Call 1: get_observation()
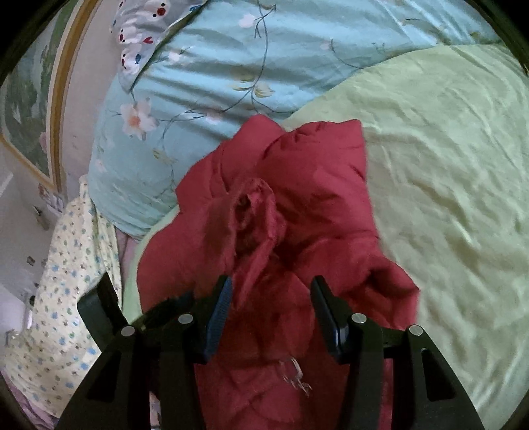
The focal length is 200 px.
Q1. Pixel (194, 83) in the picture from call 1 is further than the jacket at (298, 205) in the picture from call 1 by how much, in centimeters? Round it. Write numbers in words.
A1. Ten centimetres.

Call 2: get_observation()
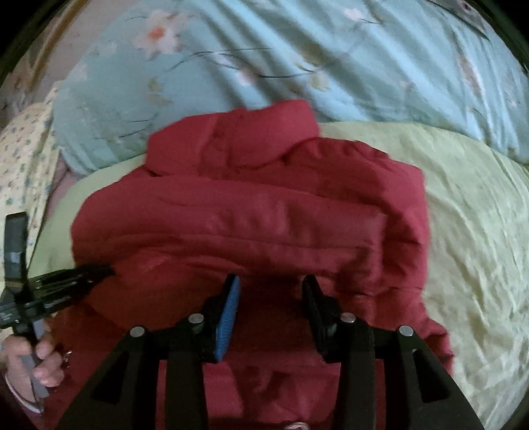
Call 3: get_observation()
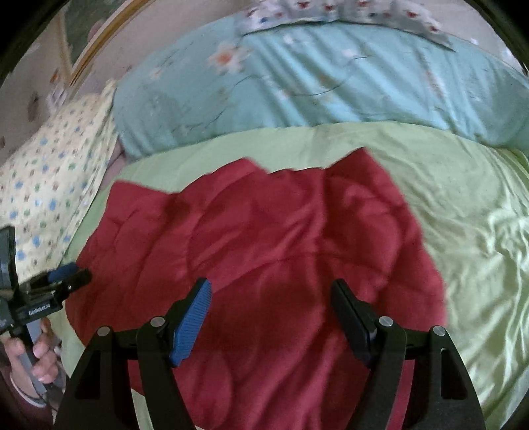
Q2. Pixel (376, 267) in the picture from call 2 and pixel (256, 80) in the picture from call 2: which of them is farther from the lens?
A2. Pixel (256, 80) in the picture from call 2.

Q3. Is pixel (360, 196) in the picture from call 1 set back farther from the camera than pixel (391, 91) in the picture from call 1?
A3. No.

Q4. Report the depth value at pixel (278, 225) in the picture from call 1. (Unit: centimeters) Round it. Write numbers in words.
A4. Eighteen centimetres.

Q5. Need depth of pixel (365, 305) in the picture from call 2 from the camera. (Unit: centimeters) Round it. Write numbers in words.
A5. Eleven centimetres.

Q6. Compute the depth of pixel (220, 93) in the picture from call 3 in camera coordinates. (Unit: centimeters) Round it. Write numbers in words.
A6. Forty-five centimetres.

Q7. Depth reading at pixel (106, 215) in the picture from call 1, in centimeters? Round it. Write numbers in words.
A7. Sixty-four centimetres.

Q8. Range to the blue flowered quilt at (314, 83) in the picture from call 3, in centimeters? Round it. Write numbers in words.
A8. Thirty-nine centimetres.

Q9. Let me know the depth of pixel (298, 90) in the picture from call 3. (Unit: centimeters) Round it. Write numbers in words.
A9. Forty-one centimetres.

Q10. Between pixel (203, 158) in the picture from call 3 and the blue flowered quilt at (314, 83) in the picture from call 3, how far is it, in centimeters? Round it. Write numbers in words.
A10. Thirty-five centimetres.

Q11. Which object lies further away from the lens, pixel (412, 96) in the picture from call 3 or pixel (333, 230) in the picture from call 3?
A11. Pixel (412, 96) in the picture from call 3.

